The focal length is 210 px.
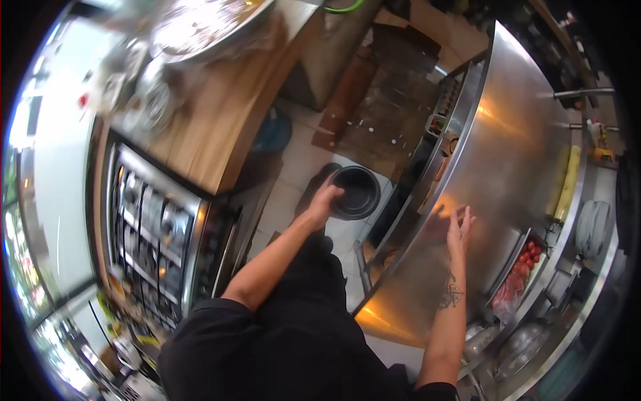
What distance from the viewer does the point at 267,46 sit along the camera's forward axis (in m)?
0.36

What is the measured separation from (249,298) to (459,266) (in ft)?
1.64

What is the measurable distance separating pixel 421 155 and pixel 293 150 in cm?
78.7

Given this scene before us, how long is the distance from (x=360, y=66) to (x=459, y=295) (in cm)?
133.7

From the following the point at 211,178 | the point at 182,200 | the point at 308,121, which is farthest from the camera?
the point at 308,121

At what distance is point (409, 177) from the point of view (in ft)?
3.34

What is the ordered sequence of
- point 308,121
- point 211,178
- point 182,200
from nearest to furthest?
1. point 211,178
2. point 182,200
3. point 308,121

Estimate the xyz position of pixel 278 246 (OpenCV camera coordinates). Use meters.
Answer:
(-0.089, 0.096, 0.449)

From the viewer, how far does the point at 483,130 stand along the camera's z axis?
0.54 metres

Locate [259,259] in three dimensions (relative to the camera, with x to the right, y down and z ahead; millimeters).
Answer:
(-129, 122, 424)

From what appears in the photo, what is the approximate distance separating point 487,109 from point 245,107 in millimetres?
764

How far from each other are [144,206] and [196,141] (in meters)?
0.39

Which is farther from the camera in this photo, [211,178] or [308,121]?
[308,121]

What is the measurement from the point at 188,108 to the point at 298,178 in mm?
946

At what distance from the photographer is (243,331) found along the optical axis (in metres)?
0.20

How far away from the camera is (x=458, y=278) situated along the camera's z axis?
1.299 ft

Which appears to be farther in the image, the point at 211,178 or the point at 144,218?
the point at 144,218

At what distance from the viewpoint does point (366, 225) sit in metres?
1.33

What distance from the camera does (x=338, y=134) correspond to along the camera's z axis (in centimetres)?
124.5

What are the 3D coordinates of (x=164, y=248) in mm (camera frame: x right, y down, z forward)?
(-554, 163, 575)

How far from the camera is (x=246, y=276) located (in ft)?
1.30

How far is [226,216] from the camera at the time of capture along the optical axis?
661 millimetres
